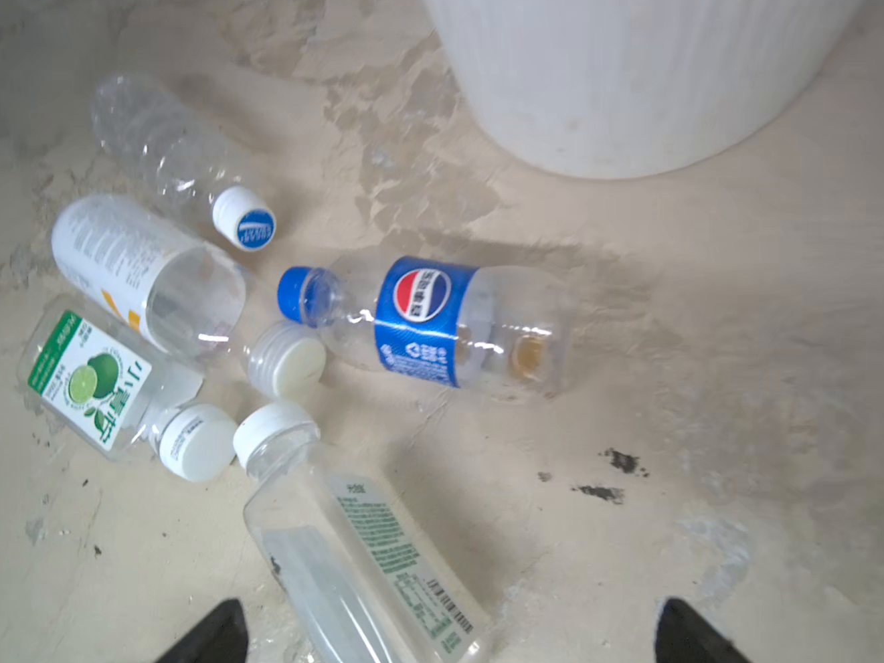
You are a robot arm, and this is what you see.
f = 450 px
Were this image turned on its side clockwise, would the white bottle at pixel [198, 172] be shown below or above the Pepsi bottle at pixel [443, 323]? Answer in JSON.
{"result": "above"}
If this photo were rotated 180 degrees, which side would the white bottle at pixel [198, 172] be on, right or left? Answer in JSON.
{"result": "right"}
